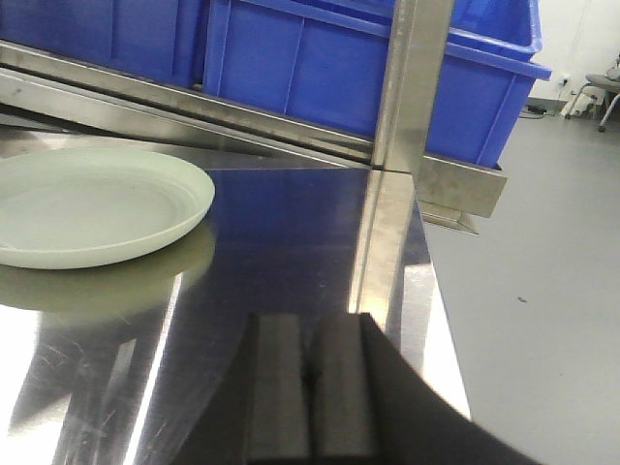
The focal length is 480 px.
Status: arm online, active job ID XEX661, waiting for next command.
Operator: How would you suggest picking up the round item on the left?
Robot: Grip it gently by the rim.
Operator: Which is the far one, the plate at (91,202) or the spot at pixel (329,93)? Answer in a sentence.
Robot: Of the pair the plate at (91,202) and the spot at pixel (329,93), the one farther out is the spot at pixel (329,93).
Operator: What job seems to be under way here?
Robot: The gripper may be about to pick up the dish or may have just put it down, but a single photo doesn't make that certain.
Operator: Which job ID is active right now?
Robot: XEX661
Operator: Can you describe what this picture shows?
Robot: A pale round dish sits on a dark, shiny surface in front of a metal frame and large blue containers, with a dark gripper at the bottom edge and a grey floor to the right.
